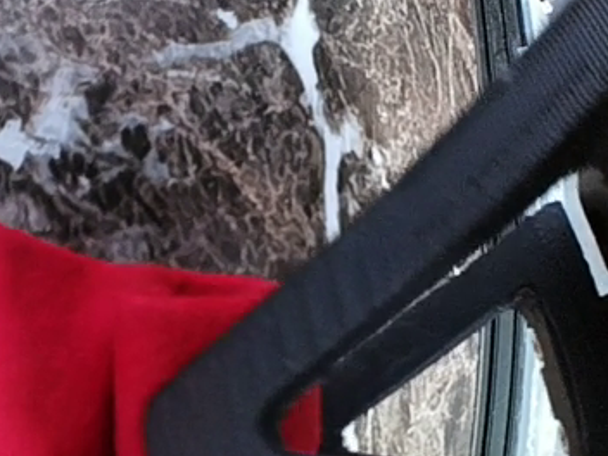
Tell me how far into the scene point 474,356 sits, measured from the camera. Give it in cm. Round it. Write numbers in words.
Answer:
Twenty centimetres.
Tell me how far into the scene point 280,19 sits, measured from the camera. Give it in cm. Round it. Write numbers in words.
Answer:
Thirteen centimetres.
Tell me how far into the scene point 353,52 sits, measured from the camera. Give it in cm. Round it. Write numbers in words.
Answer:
Fifteen centimetres.
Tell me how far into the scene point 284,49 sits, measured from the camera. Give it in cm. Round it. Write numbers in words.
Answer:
Thirteen centimetres.
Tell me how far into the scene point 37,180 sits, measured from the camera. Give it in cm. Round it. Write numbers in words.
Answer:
Eight centimetres.
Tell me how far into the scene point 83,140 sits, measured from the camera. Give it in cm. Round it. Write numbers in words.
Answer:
Eight centimetres.
